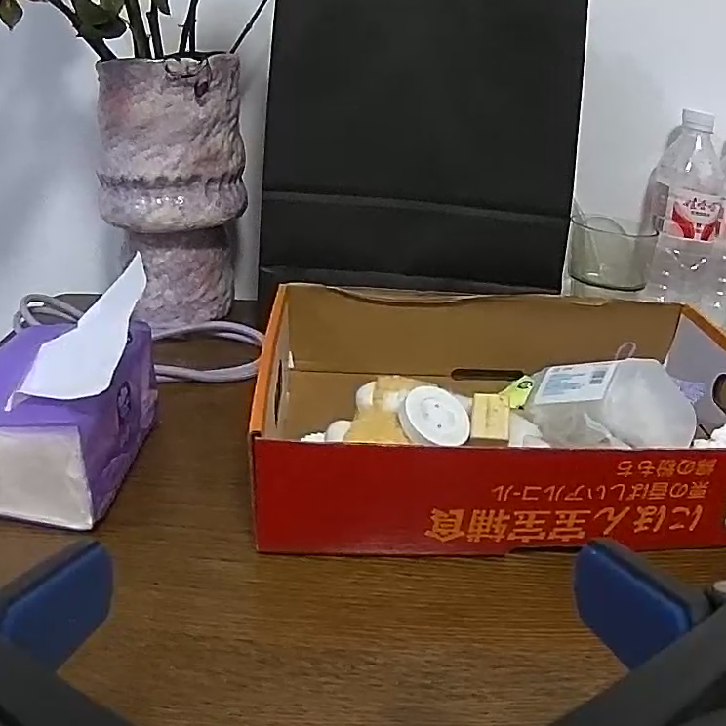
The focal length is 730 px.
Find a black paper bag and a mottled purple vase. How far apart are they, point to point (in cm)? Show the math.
Black paper bag: pixel (424, 104), depth ≈ 56.4 cm
Mottled purple vase: pixel (169, 176), depth ≈ 58.0 cm
Offset across the image ≈ 21.8 cm
Depth offset = 58.0 - 56.4 = 1.6 cm
Straight-line distance = √(offset across the image² + depth offset²) = √(21.8² + 1.6²) = 21.9 cm
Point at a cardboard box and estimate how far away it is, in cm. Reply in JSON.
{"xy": [321, 497], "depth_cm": 35.7}
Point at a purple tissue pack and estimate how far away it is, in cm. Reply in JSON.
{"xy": [50, 462], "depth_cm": 36.2}
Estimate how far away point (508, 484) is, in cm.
35.4
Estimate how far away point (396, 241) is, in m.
0.606
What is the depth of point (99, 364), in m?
0.369
